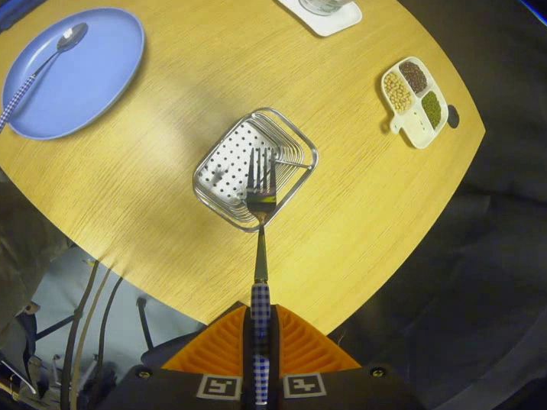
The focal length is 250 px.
(1) Now determine: the round blue plate seen at 97,72 or the wooden table seen at 196,42, which is farther from the camera?
Solution: The wooden table.
(2) Now determine: the spot at pixel 398,43 or the spot at pixel 441,197, which is farther from the camera?
Solution: The spot at pixel 441,197.
(3) Now determine: the spot at pixel 294,231 or the spot at pixel 212,118, which is farther from the camera?
Solution: The spot at pixel 294,231.
(4) Now determine: the spot at pixel 59,152 or the spot at pixel 221,295, which is farther from the camera?
Solution: The spot at pixel 221,295.
(5) Is the spot at pixel 262,319 nearer than 5.3 cm to the camera or not? Answer yes or no.
Solution: No.
(6) how far is the wooden table seen at 196,42 from the spot at pixel 212,118 in real life
Solution: About 12.2 cm.
